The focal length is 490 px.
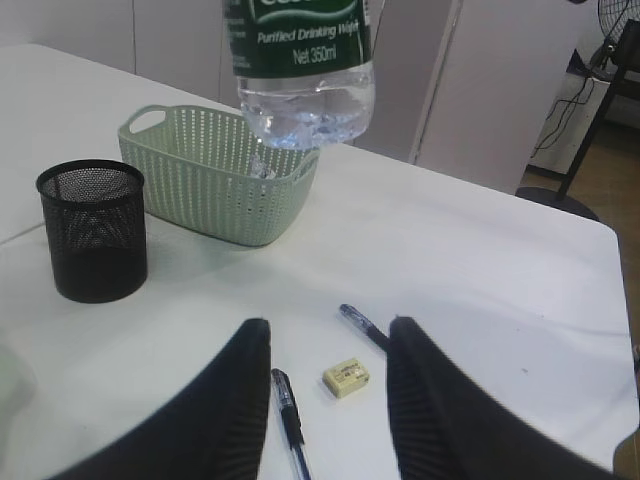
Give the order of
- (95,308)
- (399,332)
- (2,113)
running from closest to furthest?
1. (399,332)
2. (95,308)
3. (2,113)

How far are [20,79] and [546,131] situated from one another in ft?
8.028

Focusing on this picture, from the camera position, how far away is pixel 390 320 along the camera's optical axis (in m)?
0.481

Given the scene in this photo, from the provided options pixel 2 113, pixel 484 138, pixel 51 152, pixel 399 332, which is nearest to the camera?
pixel 399 332

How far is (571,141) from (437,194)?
2.168 meters

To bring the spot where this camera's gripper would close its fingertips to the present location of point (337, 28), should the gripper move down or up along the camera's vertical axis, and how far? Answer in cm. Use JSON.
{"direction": "up", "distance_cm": 12.6}

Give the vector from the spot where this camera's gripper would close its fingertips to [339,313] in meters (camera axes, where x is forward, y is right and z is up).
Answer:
(0.357, 0.015, -0.056)

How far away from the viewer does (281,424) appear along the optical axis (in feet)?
1.186

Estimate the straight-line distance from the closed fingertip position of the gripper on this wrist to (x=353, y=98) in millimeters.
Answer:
166

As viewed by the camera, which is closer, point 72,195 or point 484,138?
point 72,195

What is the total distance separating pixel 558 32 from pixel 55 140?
1446 mm

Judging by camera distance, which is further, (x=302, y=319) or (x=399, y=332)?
(x=302, y=319)

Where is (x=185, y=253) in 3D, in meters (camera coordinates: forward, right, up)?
(0.522, -0.144, -0.032)

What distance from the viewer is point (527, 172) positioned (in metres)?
2.724

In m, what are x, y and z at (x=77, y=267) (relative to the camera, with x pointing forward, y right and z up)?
(0.419, -0.206, -0.037)

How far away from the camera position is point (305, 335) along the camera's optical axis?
44.4 centimetres

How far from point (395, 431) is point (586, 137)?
246.5 centimetres

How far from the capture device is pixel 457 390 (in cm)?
8.5

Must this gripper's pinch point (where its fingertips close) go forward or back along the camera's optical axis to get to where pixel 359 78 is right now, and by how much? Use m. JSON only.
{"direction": "forward", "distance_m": 0.133}

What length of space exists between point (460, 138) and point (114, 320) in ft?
5.049

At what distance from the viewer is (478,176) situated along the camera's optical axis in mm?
1814

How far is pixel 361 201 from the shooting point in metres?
0.686

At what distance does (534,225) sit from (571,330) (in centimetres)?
22.7

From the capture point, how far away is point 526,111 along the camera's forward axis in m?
1.661

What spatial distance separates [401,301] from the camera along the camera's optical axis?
0.508 metres

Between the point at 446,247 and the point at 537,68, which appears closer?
the point at 446,247

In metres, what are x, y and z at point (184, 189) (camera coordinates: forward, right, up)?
(0.520, -0.144, 0.036)
